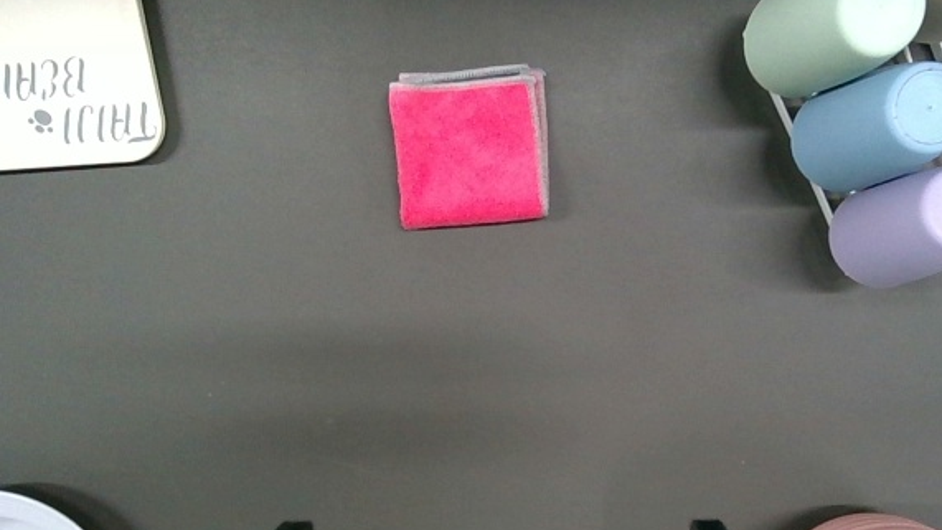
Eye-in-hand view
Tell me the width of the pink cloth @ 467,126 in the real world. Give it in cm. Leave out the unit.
11.9

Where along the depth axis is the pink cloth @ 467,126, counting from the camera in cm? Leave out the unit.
50.8

